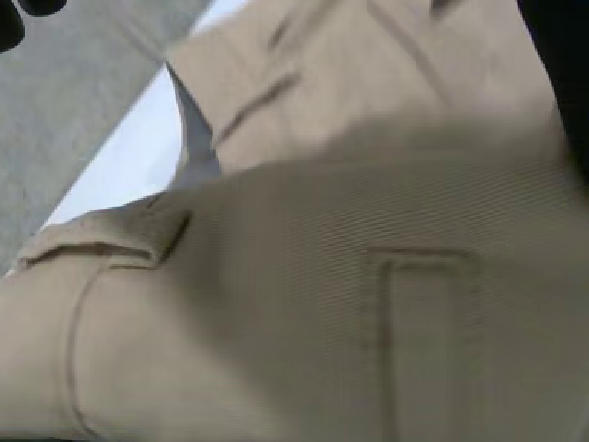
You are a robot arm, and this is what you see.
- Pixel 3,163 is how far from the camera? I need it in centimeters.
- 55.2 cm
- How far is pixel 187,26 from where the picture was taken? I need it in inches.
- 25.0 in
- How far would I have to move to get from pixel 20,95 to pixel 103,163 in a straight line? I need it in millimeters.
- 108 mm
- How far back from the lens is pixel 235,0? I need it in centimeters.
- 57.4 cm
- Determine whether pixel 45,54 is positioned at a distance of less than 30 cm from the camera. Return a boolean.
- false
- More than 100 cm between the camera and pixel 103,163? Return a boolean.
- false
